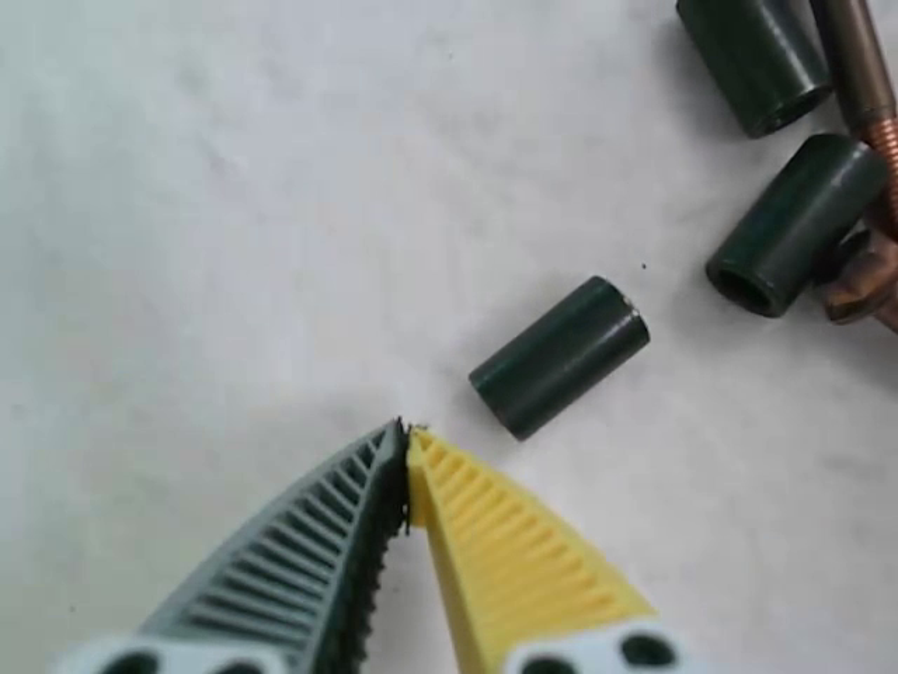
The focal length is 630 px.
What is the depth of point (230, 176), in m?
0.162
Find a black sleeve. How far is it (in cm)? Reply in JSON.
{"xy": [557, 358], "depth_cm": 13.6}
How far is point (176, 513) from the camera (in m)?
0.153
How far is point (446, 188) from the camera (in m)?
0.152
